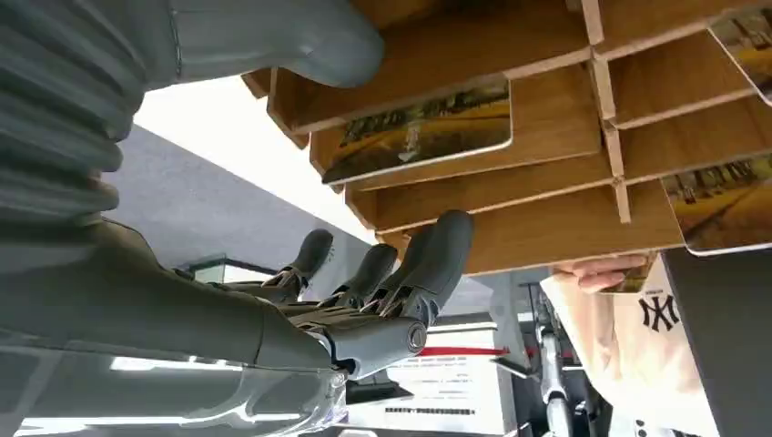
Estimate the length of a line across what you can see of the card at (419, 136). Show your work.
True span ≈ 5.1 cm
Edges: (339, 158), (509, 112)
Span in pixels = √((509 - 339)² + (158 - 112)²) = 176 px
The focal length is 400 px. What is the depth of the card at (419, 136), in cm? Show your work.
Depth = focal length · true span / span in pixels = 400 · 5.1 / 176 = 11.6 cm
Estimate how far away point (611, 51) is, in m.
0.11
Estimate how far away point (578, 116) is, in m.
0.15
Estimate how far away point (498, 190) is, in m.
0.16
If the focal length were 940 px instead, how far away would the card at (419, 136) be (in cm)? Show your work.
Depth = focal length · true span / span in pixels = 940 · 5.1 / 176 = 27.2 cm
